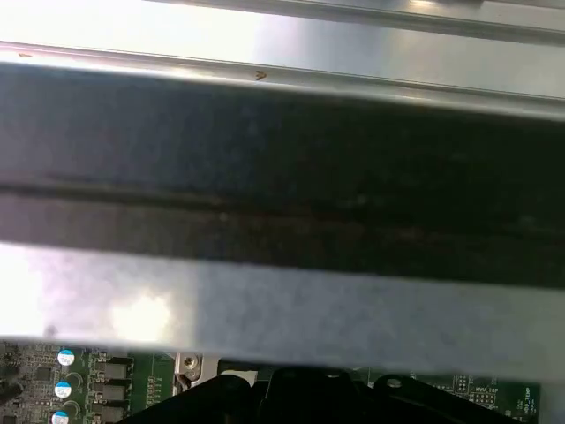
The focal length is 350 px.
**Find the distance between pixel [442, 24] and the camera. Report lengths in cm. Round it.**
Somewhere near 20 centimeters.

**How far is pixel [442, 24] away from pixel [134, 377]? Report lengths in cm. Round it.**
Around 25 centimeters, point to point.

**Given 30 centimeters, is pixel [305, 48] nearer the camera than that? Reply YES or NO.**
YES.

**Depth reading at pixel [99, 400]? Report lengths in cm. Round it.**
Pixel [99, 400] sits about 17 centimeters away.

